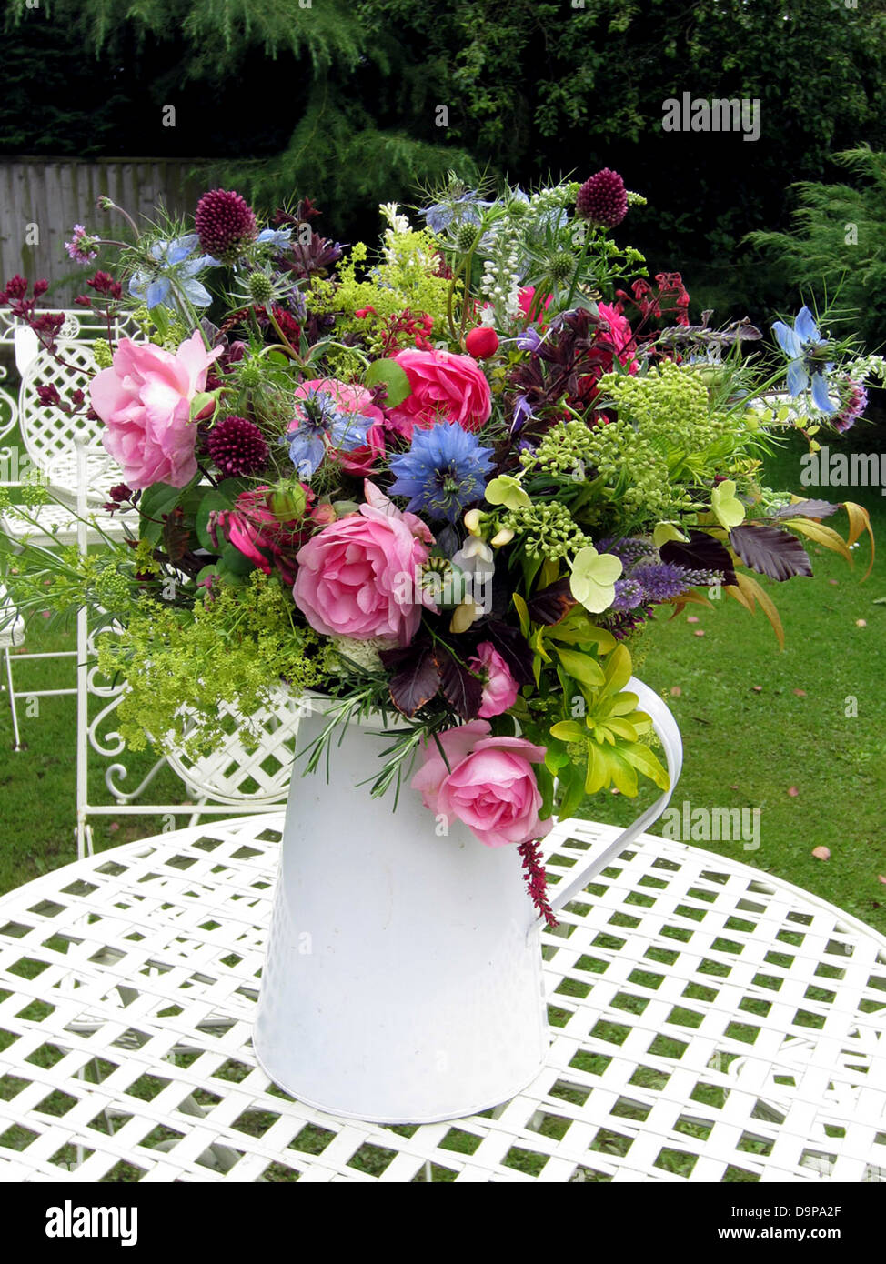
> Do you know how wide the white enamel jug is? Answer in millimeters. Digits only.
161
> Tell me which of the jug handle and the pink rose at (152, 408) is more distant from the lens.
jug handle
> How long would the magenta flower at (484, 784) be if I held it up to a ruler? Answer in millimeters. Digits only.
84
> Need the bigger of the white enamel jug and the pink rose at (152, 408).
white enamel jug
